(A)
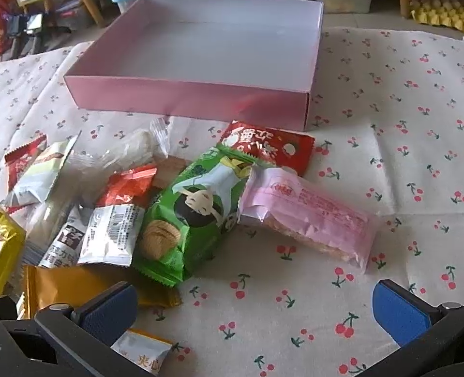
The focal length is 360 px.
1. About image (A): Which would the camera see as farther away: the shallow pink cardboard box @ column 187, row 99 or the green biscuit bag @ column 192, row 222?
The shallow pink cardboard box
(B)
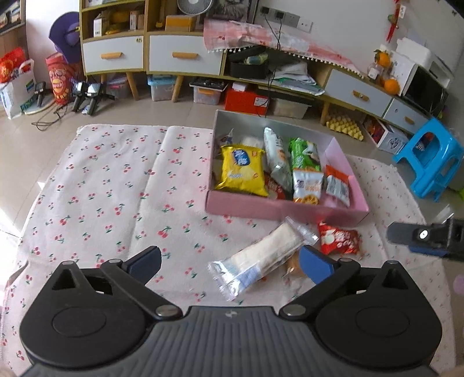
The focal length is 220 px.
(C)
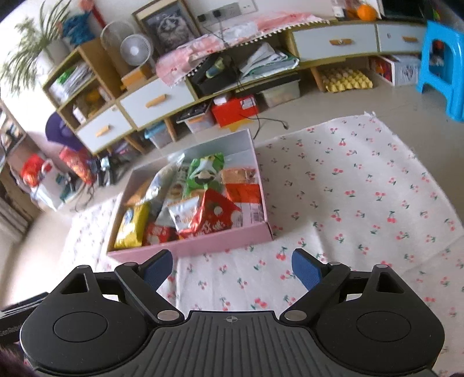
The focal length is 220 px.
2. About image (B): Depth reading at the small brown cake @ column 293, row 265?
23.5 cm
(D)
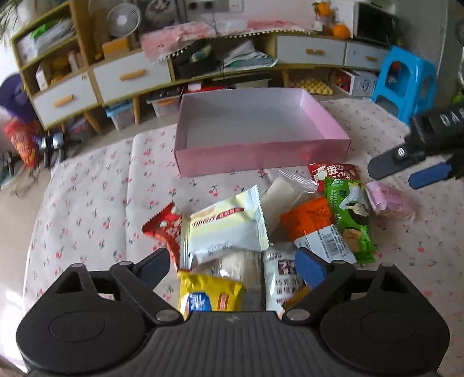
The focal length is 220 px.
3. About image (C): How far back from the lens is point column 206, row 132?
112.6 cm
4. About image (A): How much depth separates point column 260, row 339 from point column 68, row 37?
99.9 cm
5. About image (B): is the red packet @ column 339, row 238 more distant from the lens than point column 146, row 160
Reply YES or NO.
NO
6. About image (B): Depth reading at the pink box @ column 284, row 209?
27.3 cm
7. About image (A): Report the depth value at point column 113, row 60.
40.6 cm
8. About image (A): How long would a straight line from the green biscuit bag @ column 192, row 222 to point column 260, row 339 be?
8.5 cm
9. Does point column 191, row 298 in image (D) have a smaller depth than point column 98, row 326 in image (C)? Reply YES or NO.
NO
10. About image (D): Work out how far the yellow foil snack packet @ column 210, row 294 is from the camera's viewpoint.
15.9 cm
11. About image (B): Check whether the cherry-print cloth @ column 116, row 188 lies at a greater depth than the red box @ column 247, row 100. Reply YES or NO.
NO
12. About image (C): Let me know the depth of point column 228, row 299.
23.7 cm
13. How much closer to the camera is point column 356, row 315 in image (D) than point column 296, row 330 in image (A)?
16.1 cm
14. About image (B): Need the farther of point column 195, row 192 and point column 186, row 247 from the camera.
Point column 195, row 192
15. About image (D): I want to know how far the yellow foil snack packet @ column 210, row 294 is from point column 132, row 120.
115.0 cm
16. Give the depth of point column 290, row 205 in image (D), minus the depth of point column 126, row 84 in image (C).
-64.8 cm
